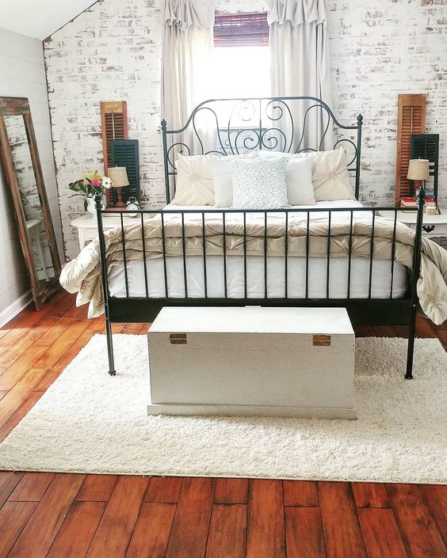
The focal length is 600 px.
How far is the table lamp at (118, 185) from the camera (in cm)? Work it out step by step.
Edges: (115, 166), (124, 207)
Physical size ≈ 33.5 cm
Size in pixels = √((124 − 115)² + (207 − 166)²) = 42 px
Depth = focal length × physical size / size in pixels = 600 × 33.5 / 42 = 478.6 cm
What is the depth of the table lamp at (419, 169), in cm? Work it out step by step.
Edges: (407, 169), (429, 169)
Physical size ≈ 16.5 cm
Size in pixels = 429 − 407 = 22 px
Depth = focal length × physical size / size in pixels = 600 × 16.5 / 22 = 450.0 cm
